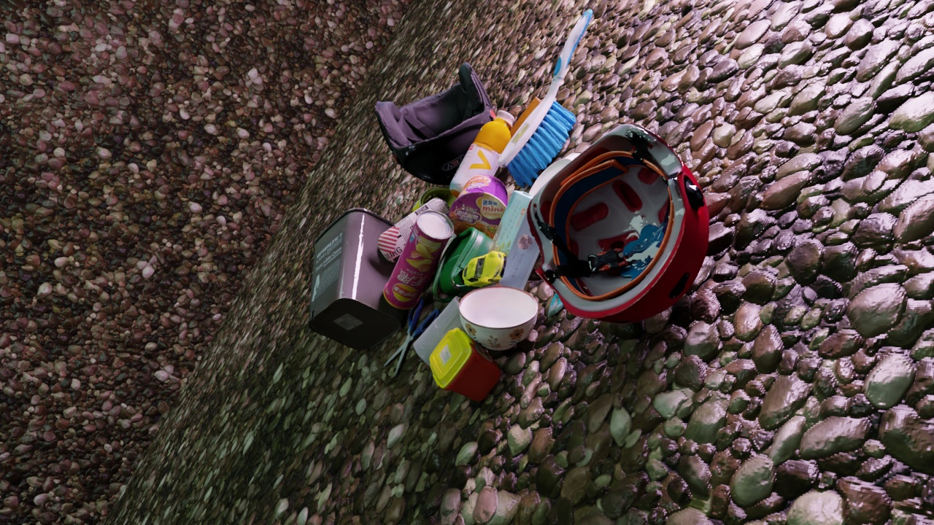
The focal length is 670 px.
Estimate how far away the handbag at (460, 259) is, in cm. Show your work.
Endpoints: (475, 228), (443, 302)
True size ≈ 13.9 cm
Size in the image = √((475 - 443)² + (302 - 228)²) = 81 px
Distance from the camera = focal length × true size / size in the image = 670 × 13.9 / 81 = 115.0 cm
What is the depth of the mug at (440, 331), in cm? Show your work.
Endpoints: (460, 299), (414, 350)
True size ≈ 11.0 cm
Size in the image = √((460 - 414)² + (350 - 299)²) = 69 px
Distance from the camera = focal length × true size / size in the image = 670 × 11.0 / 69 = 106.8 cm
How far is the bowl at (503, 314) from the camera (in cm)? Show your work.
Endpoints: (459, 313), (538, 313)
True size ≈ 11.5 cm
Size in the image = 538 - 459 = 79 px
Distance from the camera = focal length × true size / size in the image = 670 × 11.5 / 79 = 97.5 cm
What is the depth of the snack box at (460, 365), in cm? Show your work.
Endpoints: (437, 344), (487, 395)
True size ≈ 10.4 cm
Size in the image = √((487 - 437)² + (395 - 344)²) = 71 px
Distance from the camera = focal length × true size / size in the image = 670 × 10.4 / 71 = 98.1 cm
